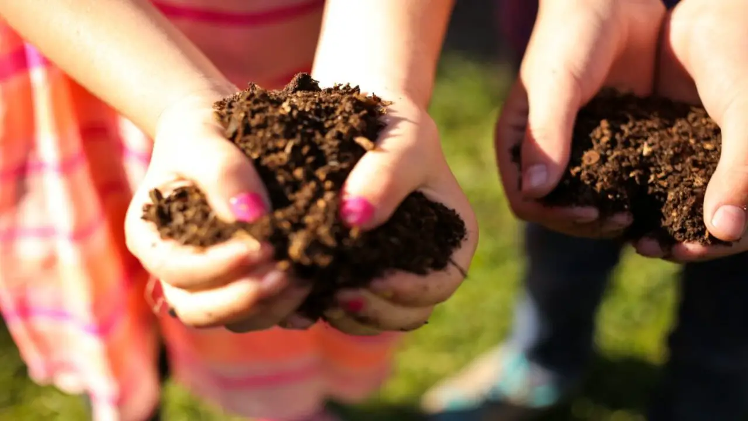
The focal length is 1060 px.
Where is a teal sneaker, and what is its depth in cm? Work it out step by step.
Location: (496, 390)
Endpoints: (421, 399), (574, 383)
Span in the image = √((574 - 421)² + (399 - 383)²) = 154 px
Physical span ≈ 17.0 cm
Depth = focal length × physical span / span in the image = 1060 × 17.0 / 154 = 117.0 cm
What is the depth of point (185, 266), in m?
0.63
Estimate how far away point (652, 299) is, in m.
1.28
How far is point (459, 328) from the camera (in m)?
1.26
